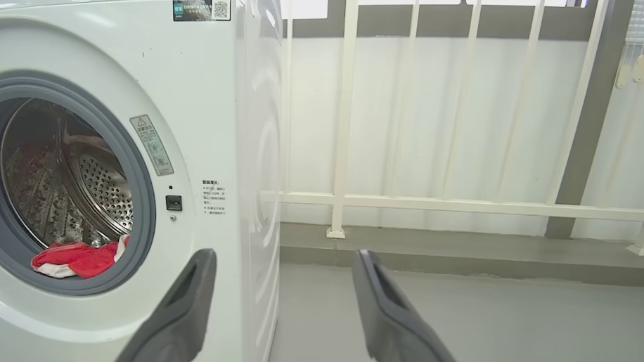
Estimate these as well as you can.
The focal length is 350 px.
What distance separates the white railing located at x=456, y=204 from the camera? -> 126.2 cm
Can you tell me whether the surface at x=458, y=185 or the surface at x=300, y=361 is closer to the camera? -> the surface at x=300, y=361
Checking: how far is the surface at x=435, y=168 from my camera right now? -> 128.7 cm
